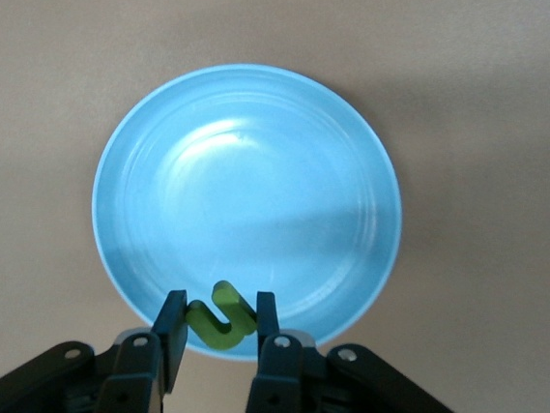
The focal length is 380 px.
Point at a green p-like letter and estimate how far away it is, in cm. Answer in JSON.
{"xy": [222, 336], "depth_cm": 15.3}
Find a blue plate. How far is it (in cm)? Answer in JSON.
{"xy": [244, 176], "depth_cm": 25.5}
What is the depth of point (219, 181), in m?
0.26
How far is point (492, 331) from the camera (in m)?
0.27
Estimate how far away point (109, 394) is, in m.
0.09
